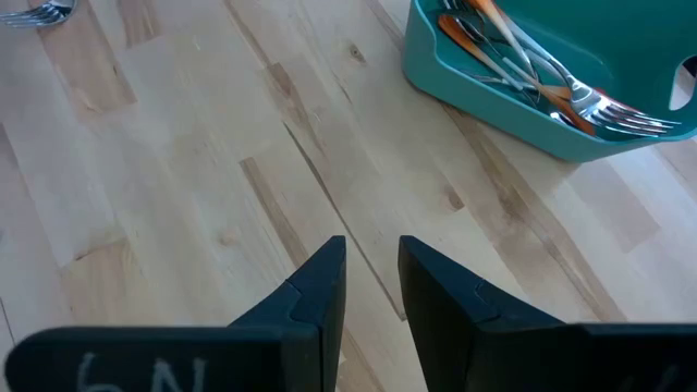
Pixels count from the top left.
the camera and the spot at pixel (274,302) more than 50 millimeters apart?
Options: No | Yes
Yes
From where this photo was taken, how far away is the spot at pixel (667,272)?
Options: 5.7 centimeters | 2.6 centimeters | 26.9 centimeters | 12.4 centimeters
26.9 centimeters
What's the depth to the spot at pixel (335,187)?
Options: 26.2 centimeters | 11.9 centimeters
26.2 centimeters
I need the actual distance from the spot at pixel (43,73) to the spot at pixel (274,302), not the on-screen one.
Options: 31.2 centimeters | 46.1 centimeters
31.2 centimeters
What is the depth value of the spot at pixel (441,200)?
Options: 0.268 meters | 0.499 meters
0.268 meters
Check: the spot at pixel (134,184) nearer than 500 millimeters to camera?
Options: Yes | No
Yes
